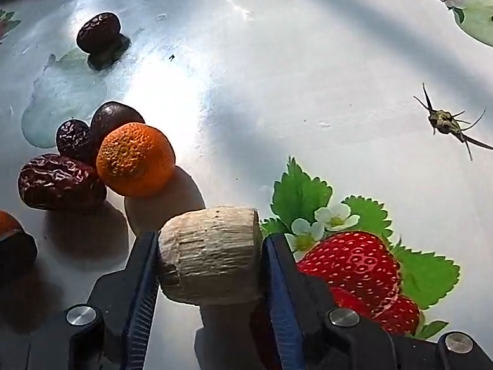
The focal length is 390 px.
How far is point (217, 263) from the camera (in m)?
0.105
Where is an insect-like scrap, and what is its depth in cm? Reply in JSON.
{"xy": [448, 122], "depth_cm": 14.1}
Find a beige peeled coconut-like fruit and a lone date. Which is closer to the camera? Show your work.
Beige peeled coconut-like fruit: at (210, 264), depth ≈ 10.5 cm
Lone date: at (99, 32), depth ≈ 23.2 cm
Comparison: 10.5 < 23.2
Closer to the camera: beige peeled coconut-like fruit
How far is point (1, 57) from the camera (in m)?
0.283
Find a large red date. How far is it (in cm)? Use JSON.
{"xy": [61, 182], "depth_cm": 15.1}
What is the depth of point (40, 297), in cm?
14.7
